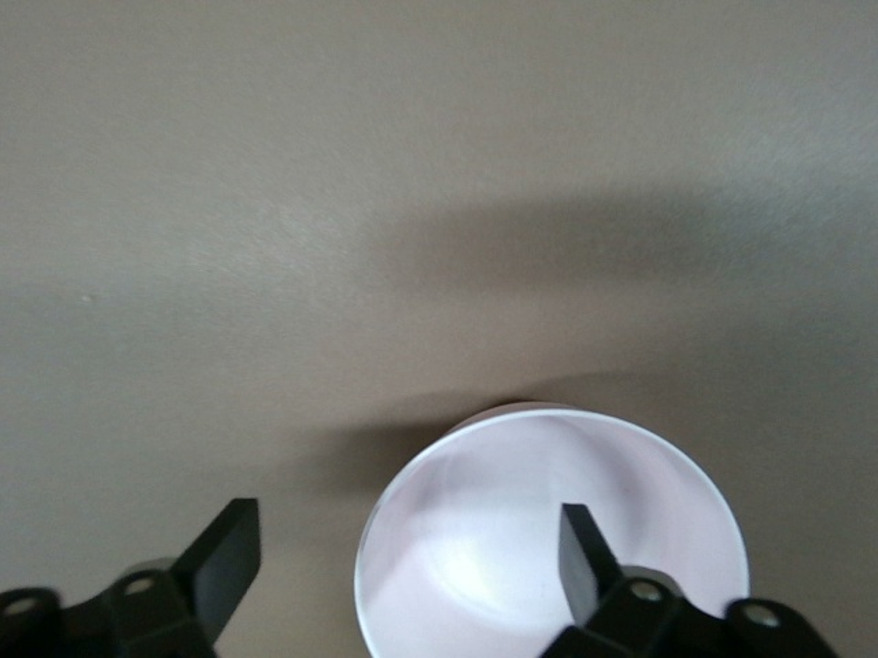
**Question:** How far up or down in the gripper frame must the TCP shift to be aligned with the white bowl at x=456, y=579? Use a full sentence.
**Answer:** Seen from the wrist camera, the white bowl sits off the gripper axis vertically, at 3.3 centimetres down.

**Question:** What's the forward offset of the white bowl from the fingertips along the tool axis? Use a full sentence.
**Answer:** Only counting the approach direction, the white bowl is forward of the fingertip plane by 3.2 centimetres.

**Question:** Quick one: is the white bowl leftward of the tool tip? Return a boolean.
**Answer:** False

